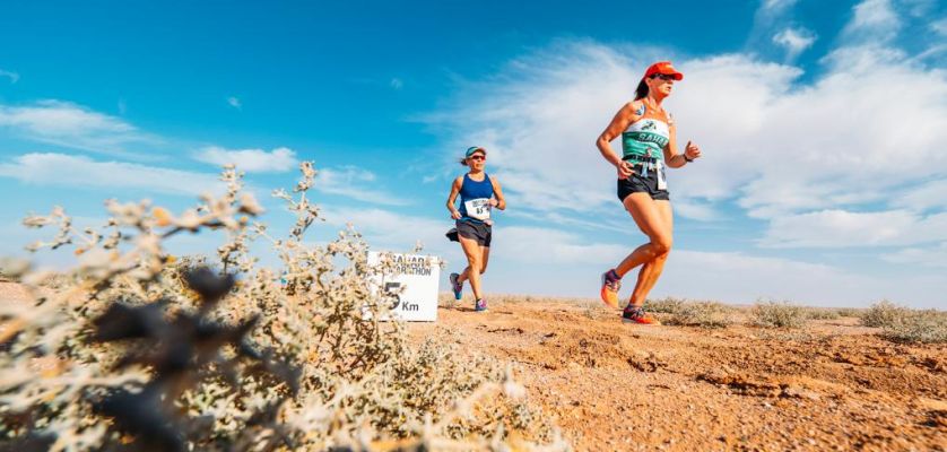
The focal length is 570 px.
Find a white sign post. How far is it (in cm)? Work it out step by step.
Location: (410, 285)
Edges: (391, 253), (433, 321)
Apparent span = sqrt((433 - 391)^2 + (321 - 253)^2) = 80 px
Real span ≈ 67.2 cm
Depth = focal length * real span / apparent span = 570 * 67.2 / 80 = 478.8 cm
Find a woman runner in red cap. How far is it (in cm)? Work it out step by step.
Location: (645, 183)
Edges: (634, 321), (654, 63)
Apparent span = sqrt((654 - 634)^2 + (321 - 63)^2) = 259 px
Real span ≈ 168.8 cm
Depth = focal length * real span / apparent span = 570 * 168.8 / 259 = 371.5 cm
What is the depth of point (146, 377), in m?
1.193
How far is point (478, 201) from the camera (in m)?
5.311
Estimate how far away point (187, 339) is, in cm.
118.7
